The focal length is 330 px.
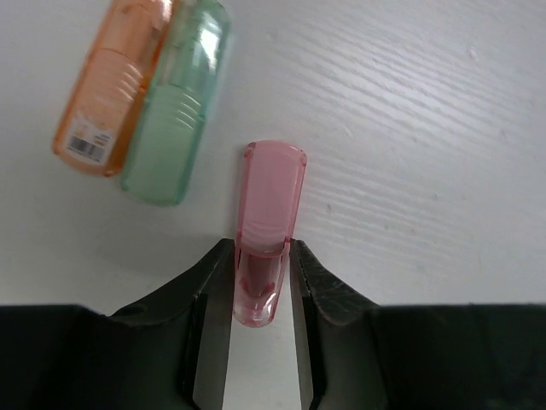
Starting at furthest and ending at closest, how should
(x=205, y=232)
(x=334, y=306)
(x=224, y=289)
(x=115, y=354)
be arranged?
(x=205, y=232) > (x=224, y=289) > (x=334, y=306) > (x=115, y=354)

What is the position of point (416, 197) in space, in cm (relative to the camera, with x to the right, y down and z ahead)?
(6.8, -0.6, 15.9)

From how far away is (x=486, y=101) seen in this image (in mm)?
152

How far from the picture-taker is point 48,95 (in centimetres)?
13.8

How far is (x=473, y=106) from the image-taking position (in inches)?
5.99

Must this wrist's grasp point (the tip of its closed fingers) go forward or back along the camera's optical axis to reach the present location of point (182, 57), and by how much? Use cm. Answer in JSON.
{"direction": "back", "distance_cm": 1.9}

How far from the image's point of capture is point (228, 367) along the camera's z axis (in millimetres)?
170

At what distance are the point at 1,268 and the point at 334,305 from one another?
159mm

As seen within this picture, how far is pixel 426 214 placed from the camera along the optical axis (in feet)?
0.529

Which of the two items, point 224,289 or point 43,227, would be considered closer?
point 224,289

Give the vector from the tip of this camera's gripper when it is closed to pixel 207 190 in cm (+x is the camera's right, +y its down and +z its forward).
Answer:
(-2.5, -2.5, 0.1)

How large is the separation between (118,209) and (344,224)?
10.4 cm

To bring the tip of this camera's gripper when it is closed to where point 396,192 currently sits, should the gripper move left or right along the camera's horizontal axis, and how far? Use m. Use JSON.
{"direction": "right", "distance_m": 0.063}

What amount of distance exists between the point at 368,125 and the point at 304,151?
0.103 ft

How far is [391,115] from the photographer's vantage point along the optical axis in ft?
0.494

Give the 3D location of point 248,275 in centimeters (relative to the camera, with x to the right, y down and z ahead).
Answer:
(-1.2, 3.0, 15.1)

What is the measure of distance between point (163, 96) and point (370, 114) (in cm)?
8.9

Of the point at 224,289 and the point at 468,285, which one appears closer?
the point at 224,289

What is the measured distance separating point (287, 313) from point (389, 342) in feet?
0.460

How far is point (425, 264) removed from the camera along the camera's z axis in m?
0.166

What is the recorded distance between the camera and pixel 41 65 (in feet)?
0.446

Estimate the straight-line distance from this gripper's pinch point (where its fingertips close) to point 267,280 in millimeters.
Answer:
16

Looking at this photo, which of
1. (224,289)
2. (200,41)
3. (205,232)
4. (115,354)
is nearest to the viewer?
(115,354)

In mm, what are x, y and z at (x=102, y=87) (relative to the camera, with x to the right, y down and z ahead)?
(-67, -47, 128)

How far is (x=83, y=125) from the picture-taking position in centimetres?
13.0

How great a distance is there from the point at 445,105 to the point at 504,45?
0.036 meters

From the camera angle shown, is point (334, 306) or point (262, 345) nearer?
point (334, 306)
